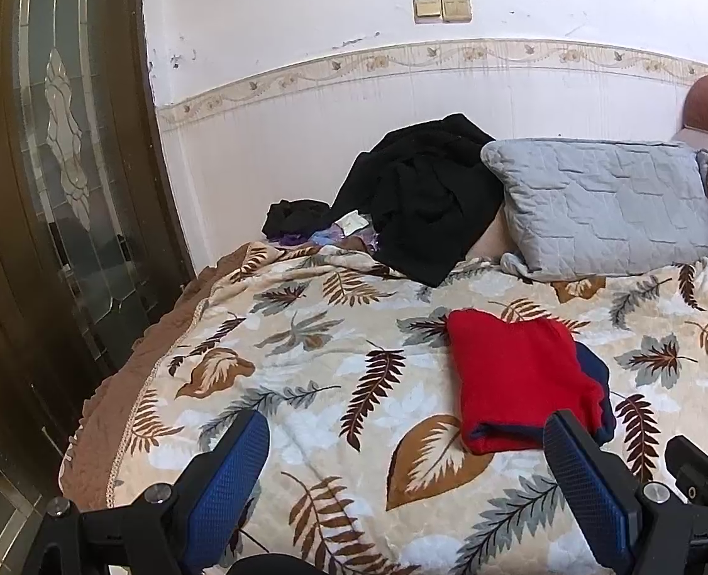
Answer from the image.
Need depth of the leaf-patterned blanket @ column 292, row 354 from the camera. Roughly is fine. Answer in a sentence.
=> In camera coordinates, the leaf-patterned blanket @ column 292, row 354 has a depth of 65 cm.
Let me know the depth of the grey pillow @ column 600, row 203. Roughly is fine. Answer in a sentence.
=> The distance from the camera to the grey pillow @ column 600, row 203 is 71 cm.
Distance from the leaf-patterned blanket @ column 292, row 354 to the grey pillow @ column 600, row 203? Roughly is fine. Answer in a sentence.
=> A string stretched from the grey pillow @ column 600, row 203 to the leaf-patterned blanket @ column 292, row 354 would measure 71 cm.
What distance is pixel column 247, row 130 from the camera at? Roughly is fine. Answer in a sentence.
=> Measured from the camera, pixel column 247, row 130 is 123 cm away.
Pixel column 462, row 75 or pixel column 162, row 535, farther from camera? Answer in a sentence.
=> Of pixel column 462, row 75 and pixel column 162, row 535, the camera is farther from pixel column 462, row 75.
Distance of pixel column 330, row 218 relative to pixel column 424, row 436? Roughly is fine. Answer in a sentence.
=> The distance separating pixel column 424, row 436 and pixel column 330, row 218 is roughly 81 cm.
